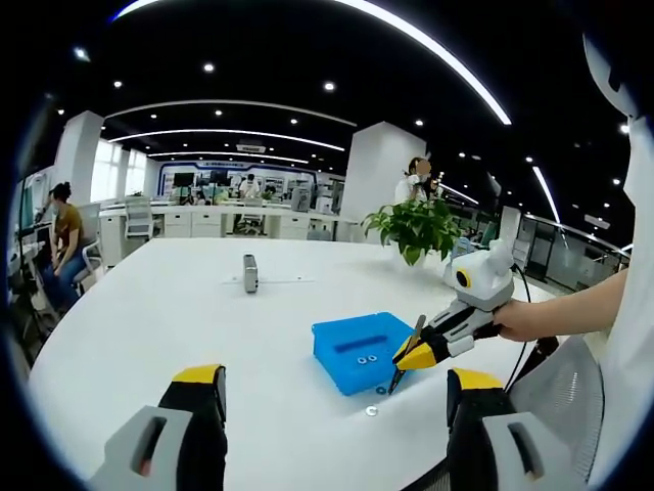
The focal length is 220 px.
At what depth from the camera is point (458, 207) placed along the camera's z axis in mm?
4526

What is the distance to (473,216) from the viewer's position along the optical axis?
4426 millimetres

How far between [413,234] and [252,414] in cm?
72.6

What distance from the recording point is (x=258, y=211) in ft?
8.51

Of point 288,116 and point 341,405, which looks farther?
point 288,116

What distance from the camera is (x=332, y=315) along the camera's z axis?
18.47 inches

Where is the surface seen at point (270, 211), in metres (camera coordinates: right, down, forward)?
(-0.908, -0.713, 2.686)

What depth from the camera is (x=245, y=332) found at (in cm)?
35.1

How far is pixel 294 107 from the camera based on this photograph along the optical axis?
9.412ft

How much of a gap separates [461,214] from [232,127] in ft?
18.52

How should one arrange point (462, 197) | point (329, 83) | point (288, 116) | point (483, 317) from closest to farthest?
point (483, 317)
point (329, 83)
point (288, 116)
point (462, 197)

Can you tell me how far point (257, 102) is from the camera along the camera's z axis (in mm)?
2589

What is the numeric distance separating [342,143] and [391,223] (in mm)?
4529

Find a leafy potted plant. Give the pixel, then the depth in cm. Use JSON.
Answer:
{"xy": [414, 228], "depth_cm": 69.7}

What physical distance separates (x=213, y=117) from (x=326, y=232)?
3.37 metres

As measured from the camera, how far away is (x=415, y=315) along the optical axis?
0.52m

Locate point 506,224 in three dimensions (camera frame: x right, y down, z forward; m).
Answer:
(4.714, -1.147, 4.652)

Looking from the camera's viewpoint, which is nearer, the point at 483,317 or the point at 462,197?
the point at 483,317
